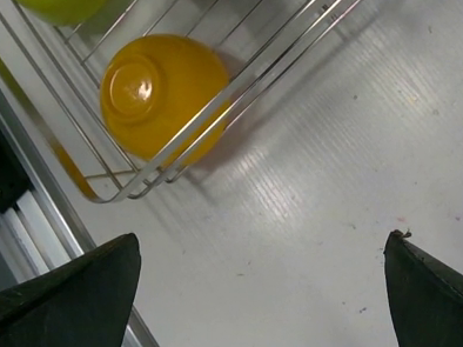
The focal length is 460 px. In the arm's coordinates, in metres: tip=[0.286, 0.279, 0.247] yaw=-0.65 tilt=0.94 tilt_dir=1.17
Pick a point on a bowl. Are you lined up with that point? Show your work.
Bowl: pixel (64, 0)
Going straight down, the gripper lands at: (366, 219)
Error right in the image ≈ -0.248 m
Error up in the image ≈ 0.188 m
Image right, in the arm's axes = (cos(yaw), sin(yaw)) = (cos(-0.65), sin(-0.65)) = (0.796, -0.605)
Image up, in the arm's axes = (-sin(yaw), cos(yaw)) = (0.605, 0.796)
Move = error right × image right + error up × image up = -0.248 × (0.796, -0.605) + 0.188 × (0.605, 0.796) = (-0.084, 0.300) m
Target = tip + move = (0.286, 0.279) + (-0.084, 0.300) = (0.202, 0.579) m
Length of the move = √((-0.084)² + 0.300²) = 0.312 m
Lined up (within 0.02 m)? 0.312 ≥ 0.02, so no
